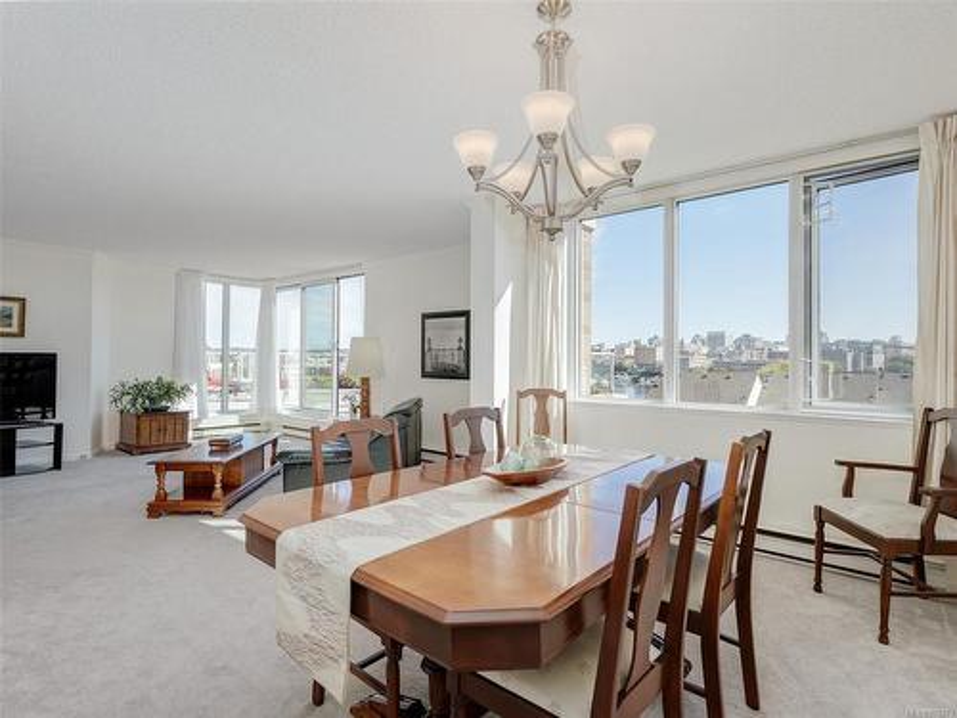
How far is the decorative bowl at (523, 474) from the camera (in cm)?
197.8
